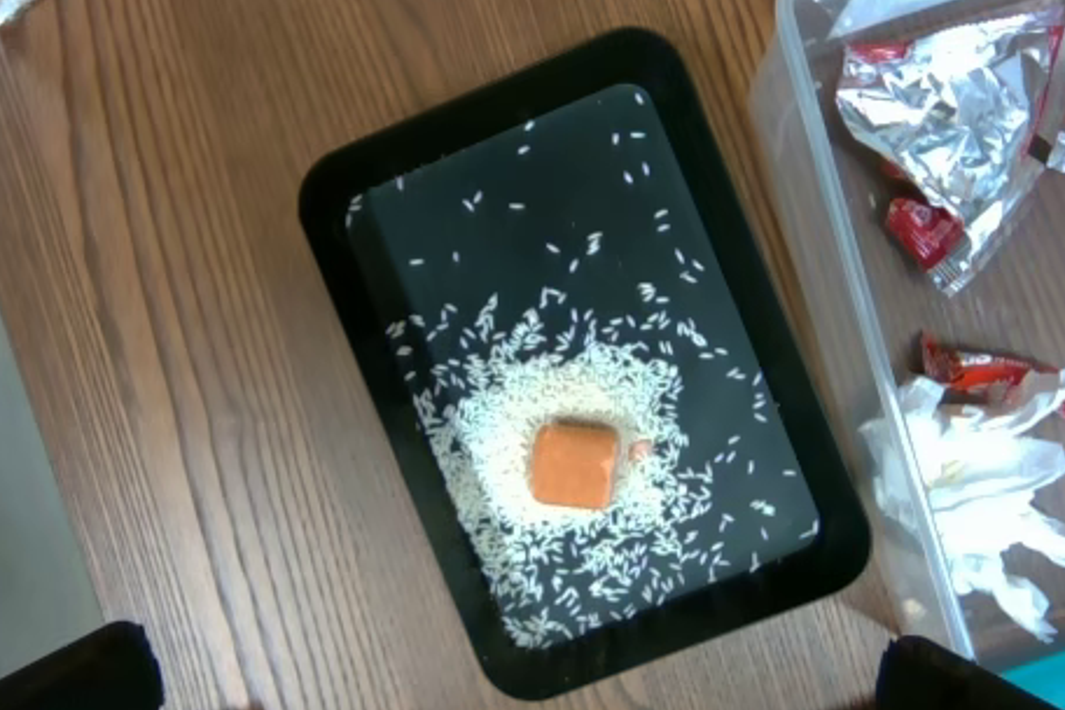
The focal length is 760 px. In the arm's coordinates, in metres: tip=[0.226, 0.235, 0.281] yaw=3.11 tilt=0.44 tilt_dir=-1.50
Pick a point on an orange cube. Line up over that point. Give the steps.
Orange cube: pixel (575, 451)
Going straight down, the gripper lands at: (540, 459)
Offset right in the image: about 0.016 m
Offset up in the image: about 0.005 m
Image right, in the arm's axes = (cos(yaw), sin(yaw)) = (cos(3.11), sin(3.11)) = (-1.000, 0.032)
Image up, in the arm's axes = (-sin(yaw), cos(yaw)) = (-0.032, -1.000)
Move = offset right * image right + offset up * image up = 0.016 * (-1.000, 0.032) + 0.005 * (-0.032, -1.000) = (-0.016, -0.004) m
Target = tip + move = (0.226, 0.235) + (-0.016, -0.004) = (0.210, 0.231) m
Length of the move = sqrt((-0.016)^2 + (-0.004)^2) = 0.016 m
Already lined up (within 0.02 m)? 0.016 < 0.02, so yes
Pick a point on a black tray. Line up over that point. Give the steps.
Black tray: pixel (627, 57)
Going straight down, the gripper lands at: (540, 459)
Offset right in the image: about 0.039 m
Offset up in the image: about 0.194 m
Image right, in the arm's axes = (cos(yaw), sin(yaw)) = (cos(3.11), sin(3.11)) = (-1.000, 0.032)
Image up, in the arm's axes = (-sin(yaw), cos(yaw)) = (-0.032, -1.000)
Move = offset right * image right + offset up * image up = 0.039 * (-1.000, 0.032) + 0.194 * (-0.032, -1.000) = (-0.045, -0.193) m
Target = tip + move = (0.226, 0.235) + (-0.045, -0.193) = (0.181, 0.042) m
Length of the move = sqrt((-0.045)^2 + (-0.193)^2) = 0.198 m
Already lined up (within 0.02 m)? 0.198 >= 0.02, so no
